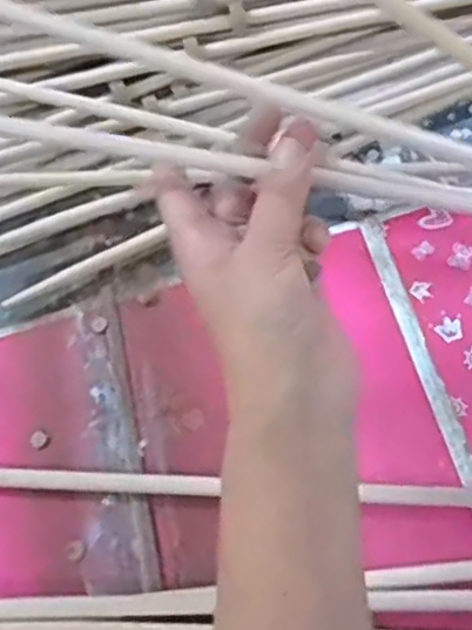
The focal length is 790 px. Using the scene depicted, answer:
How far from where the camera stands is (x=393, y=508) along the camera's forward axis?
46.0 centimetres

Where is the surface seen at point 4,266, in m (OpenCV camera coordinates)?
(-0.155, -0.035, 0.573)

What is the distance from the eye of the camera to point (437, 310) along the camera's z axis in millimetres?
513

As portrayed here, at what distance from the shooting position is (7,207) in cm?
58.9

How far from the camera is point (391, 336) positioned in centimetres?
51.4

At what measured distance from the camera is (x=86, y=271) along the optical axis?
0.560 meters

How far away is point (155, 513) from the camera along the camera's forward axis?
48.8 cm

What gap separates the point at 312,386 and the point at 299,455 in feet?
0.094

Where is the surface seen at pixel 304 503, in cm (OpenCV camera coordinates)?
(2.9, 7.4, 32.2)

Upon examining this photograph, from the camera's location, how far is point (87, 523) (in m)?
0.491

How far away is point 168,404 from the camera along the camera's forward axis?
1.696 ft

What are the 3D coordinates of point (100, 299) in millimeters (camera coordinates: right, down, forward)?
(-88, -12, 552)

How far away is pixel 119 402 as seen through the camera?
521mm
